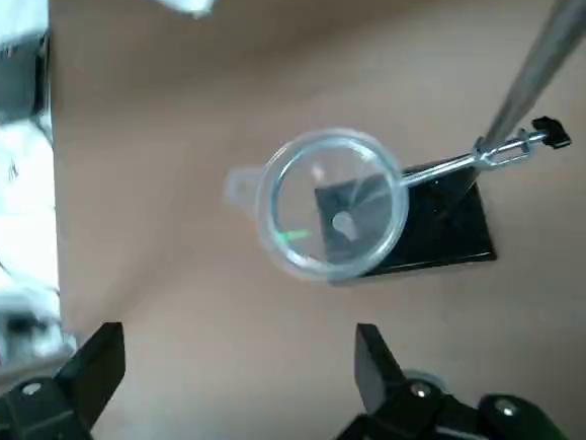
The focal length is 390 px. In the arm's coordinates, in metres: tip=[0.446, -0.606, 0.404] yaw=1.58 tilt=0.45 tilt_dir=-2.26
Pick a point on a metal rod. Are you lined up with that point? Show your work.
Metal rod: at (562, 33)
Spot straight below the gripper: (366, 283)
Gap right in the picture ≈ 0.106 m
Gap up in the picture ≈ 0.086 m
Picture right, in the arm's axes = (cos(yaw), sin(yaw)) = (cos(1.58), sin(1.58)) = (-0.009, 1.000)
Picture up, in the arm's axes = (-sin(yaw), cos(yaw)) = (-1.000, -0.009)
Move = gap right · picture right + gap up · picture up = 0.106 · (-0.009, 1.000) + 0.086 · (-1.000, -0.009) = (-0.087, 0.105) m
Goal = tip + move = (0.446, -0.606) + (-0.087, 0.105) = (0.359, -0.501) m
Length of the move = √((-0.087)² + 0.105²) = 0.136 m
Lined up (within 0.02 m)? 0.136 ≥ 0.02, so no
